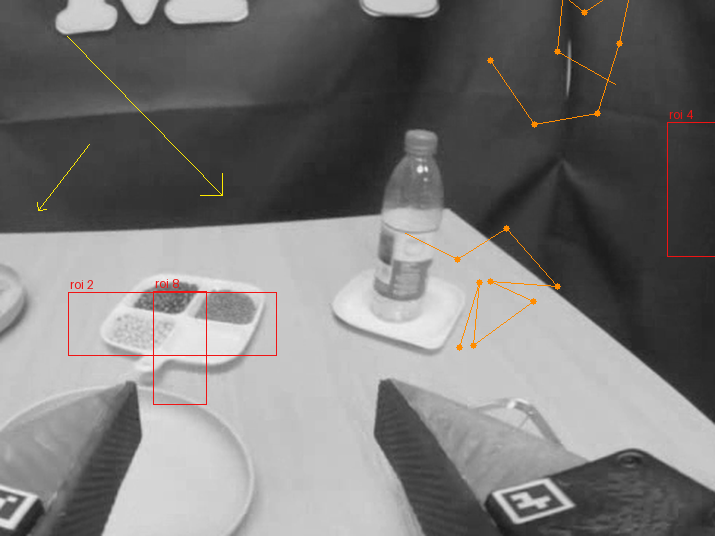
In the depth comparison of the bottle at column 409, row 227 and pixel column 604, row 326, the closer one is the bottle at column 409, row 227.
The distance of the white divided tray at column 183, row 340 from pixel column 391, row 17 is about 777 mm.
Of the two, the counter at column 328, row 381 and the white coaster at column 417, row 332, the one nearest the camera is the counter.
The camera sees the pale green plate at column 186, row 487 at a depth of 297 mm.
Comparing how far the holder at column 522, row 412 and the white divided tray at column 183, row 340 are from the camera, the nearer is the holder.
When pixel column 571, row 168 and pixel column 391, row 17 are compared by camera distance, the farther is pixel column 571, row 168.
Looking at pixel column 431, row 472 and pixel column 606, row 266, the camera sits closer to pixel column 431, row 472.
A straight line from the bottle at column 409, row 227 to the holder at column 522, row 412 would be 239 mm long.
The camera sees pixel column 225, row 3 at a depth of 694 mm.
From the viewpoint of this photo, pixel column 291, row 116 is 843 mm away.
